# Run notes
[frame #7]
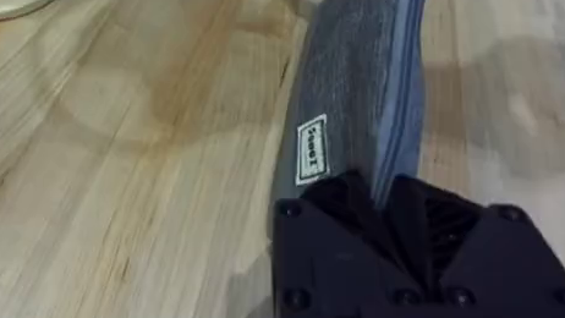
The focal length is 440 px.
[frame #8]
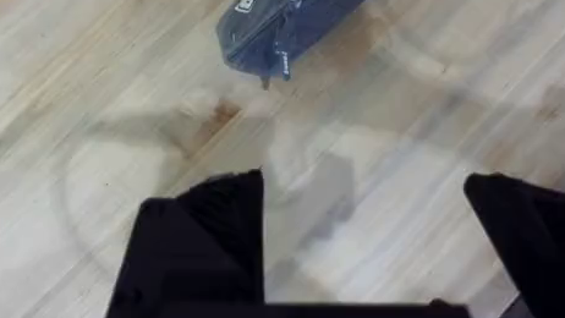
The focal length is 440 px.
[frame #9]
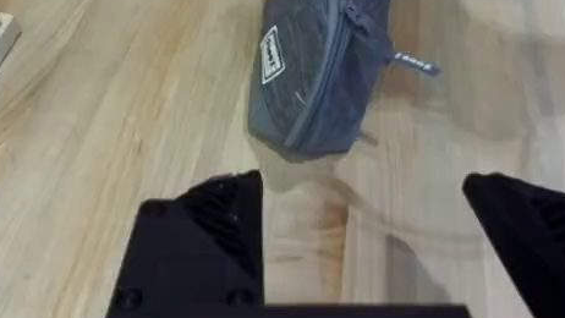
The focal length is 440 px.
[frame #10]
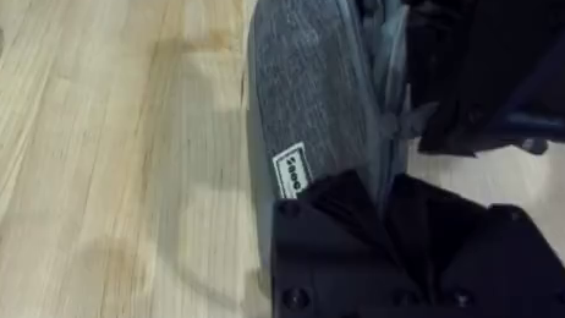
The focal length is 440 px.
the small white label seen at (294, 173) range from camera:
229 millimetres
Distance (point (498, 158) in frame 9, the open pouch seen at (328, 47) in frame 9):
172 millimetres
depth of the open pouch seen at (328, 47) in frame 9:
252 millimetres
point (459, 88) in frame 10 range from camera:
144 millimetres
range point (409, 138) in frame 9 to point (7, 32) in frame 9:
303 millimetres
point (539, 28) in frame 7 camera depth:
410 millimetres
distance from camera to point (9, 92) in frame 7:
274 millimetres
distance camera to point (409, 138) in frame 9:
336 millimetres
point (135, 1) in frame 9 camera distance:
361 millimetres
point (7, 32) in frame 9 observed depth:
311 millimetres
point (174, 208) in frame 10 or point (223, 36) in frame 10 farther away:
point (223, 36) in frame 10
